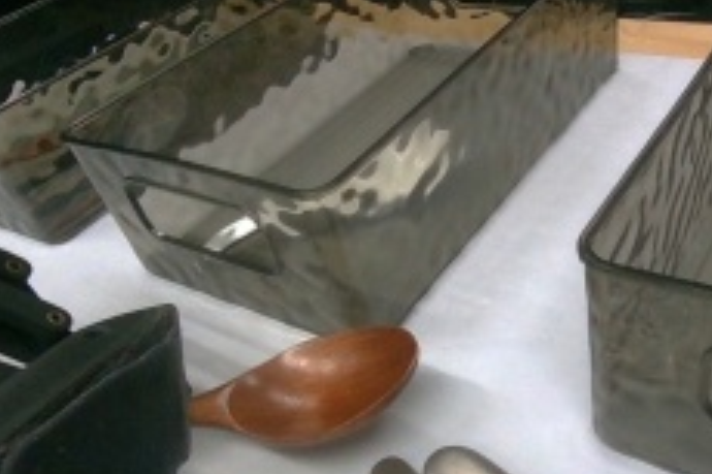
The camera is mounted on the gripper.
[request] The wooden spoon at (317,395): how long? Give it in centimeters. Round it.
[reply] around 6 cm
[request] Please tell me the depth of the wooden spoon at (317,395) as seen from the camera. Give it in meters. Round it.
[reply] 0.22 m or so.
